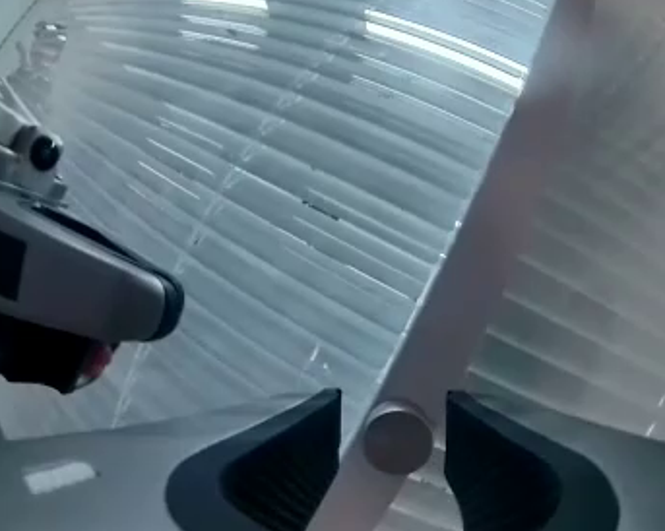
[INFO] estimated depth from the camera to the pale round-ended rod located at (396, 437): 4 in
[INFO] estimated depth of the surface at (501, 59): 7 in
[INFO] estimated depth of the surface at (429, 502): 6 in
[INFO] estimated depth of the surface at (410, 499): 6 in
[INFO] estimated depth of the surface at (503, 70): 7 in
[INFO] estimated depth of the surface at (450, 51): 7 in
